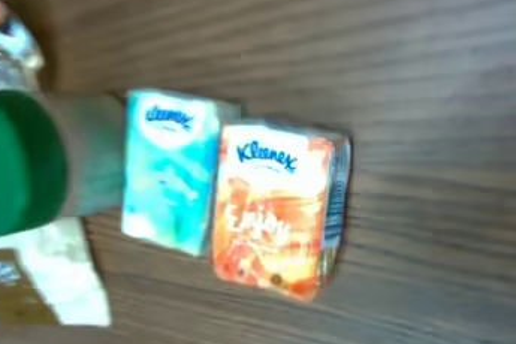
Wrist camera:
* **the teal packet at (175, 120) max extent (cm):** 7.5
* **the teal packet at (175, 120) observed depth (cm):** 22.5
